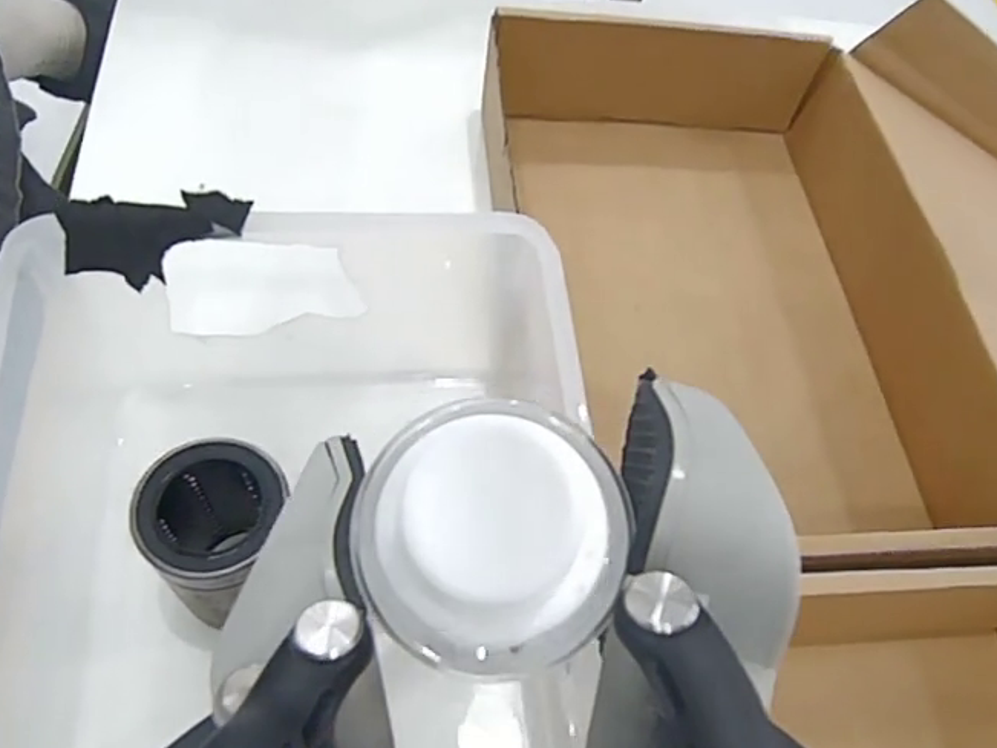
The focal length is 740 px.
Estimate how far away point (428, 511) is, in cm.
10.4
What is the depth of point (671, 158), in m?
0.46
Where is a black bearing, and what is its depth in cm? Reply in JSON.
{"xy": [212, 524], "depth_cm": 29.0}
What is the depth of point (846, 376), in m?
0.39
